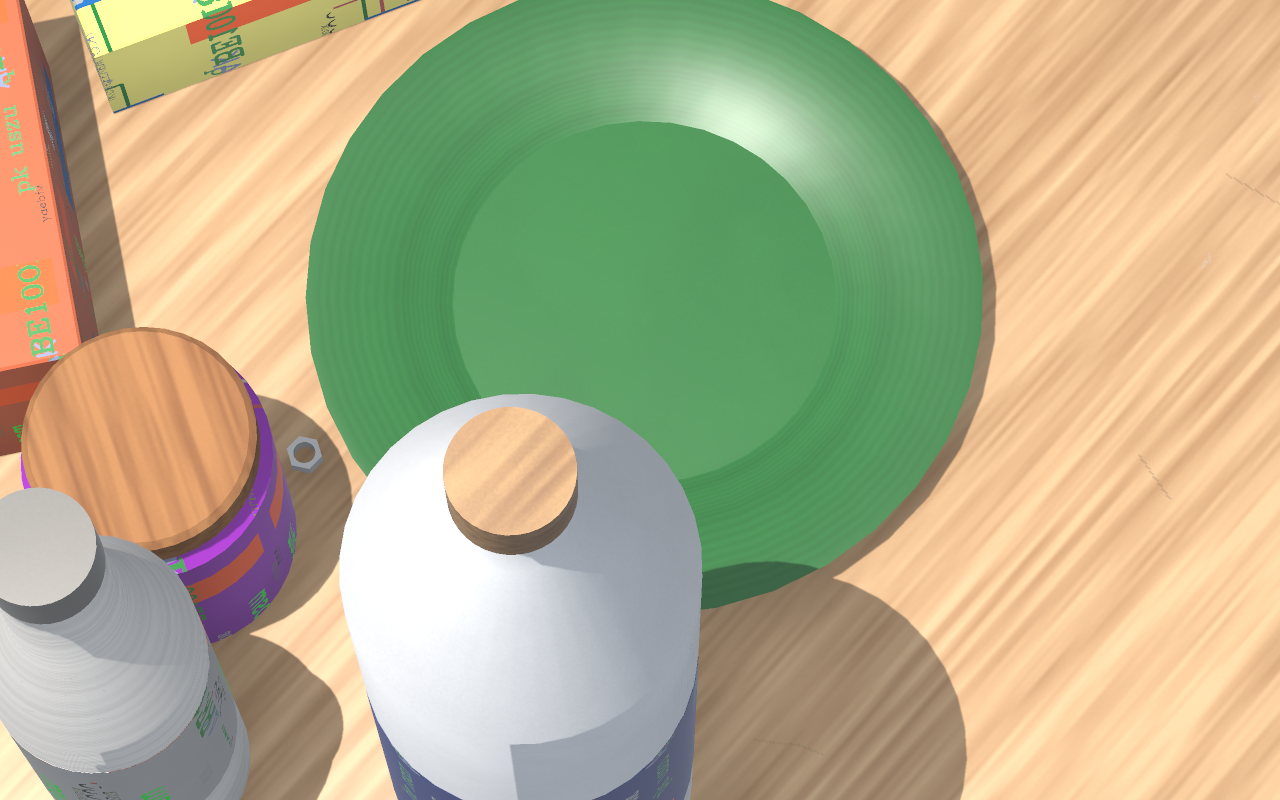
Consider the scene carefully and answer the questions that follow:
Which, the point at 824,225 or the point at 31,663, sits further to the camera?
the point at 824,225

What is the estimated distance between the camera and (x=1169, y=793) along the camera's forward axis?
1.161m

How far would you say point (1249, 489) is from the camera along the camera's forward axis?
3.906ft

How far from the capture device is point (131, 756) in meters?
1.038

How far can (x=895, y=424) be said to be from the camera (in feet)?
3.885

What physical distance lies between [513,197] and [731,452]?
0.107 meters

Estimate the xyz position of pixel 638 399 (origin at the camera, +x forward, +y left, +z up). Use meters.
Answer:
(1.196, 0.000, 0.000)

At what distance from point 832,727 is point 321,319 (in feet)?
0.655

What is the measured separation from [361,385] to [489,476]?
0.325 m

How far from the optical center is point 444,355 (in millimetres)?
1198

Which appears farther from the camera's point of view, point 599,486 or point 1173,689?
point 1173,689

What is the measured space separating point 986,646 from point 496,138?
22.1cm

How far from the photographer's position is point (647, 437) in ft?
3.910

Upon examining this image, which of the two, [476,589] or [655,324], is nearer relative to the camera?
[476,589]

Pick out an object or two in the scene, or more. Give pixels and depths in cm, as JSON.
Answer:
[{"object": "jar", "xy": [169, 464], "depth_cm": 108.4}, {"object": "nut", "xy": [301, 444], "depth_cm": 119.2}]

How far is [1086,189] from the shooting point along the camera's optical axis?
48.08 inches

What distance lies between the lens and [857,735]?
3.828 ft

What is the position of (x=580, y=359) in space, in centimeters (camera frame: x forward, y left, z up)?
(120.0, 1.8, 1.2)
